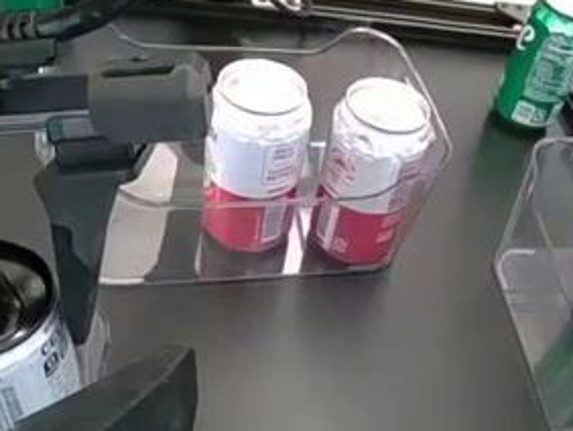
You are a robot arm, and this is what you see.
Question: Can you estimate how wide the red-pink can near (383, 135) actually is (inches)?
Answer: ~2.4 inches

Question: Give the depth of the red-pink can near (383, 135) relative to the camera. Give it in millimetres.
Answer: ~404 millimetres

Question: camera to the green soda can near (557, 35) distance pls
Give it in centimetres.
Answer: ~57.8 centimetres

